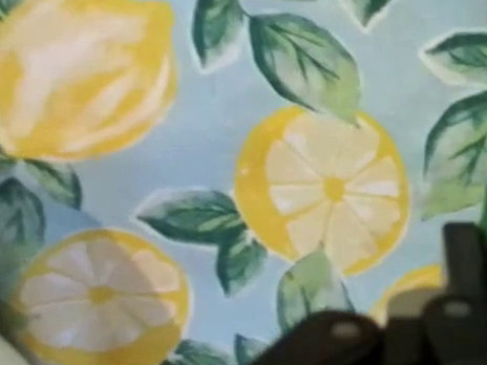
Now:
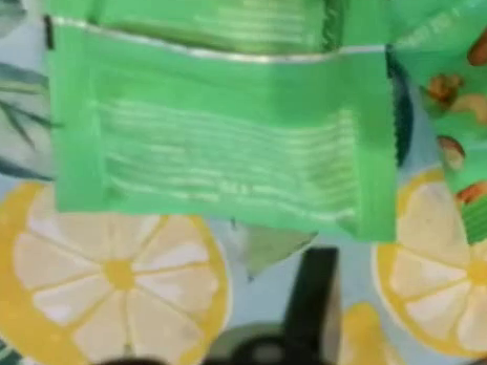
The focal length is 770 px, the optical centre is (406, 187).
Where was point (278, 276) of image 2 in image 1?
[443, 223]
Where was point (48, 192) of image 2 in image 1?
[306, 117]
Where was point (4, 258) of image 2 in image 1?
[259, 154]
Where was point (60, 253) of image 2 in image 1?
[297, 161]
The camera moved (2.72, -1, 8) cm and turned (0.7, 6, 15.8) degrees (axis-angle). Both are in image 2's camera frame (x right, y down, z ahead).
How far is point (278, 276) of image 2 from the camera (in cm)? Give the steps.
Match in image 1: (443, 223)
Lens distortion: small
Without the rotation = (443, 223) rotated by (-0.7, -6, -15.8) degrees = (373, 232)
Shift in x = 373 - 278 = 95 px
Pixels from centre = 373 - 406 = -33 px
Depth = (focal length · move right - pixels from centre · move ahead) / shift = (770 · 2.72 - (-33) · 8) / 95 = (2094.4 - (-264)) / 95 = 2358.4 / 95 = 24.8 cm
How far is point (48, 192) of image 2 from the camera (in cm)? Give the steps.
Match in image 1: (306, 117)
Lens distortion: small
Without the rotation = (306, 117) rotated by (-0.7, -6, -15.8) degrees = (209, 167)
Shift in x = 209 - 48 = 161 px
Pixels from centre = 209 - 406 = -197 px
Depth = (focal length · move right - pixels from centre · move ahead) / shift = (770 · 2.72 - (-197) · 8) / 161 = (2094.4 - (-1576)) / 161 = 3670.4 / 161 = 22.8 cm
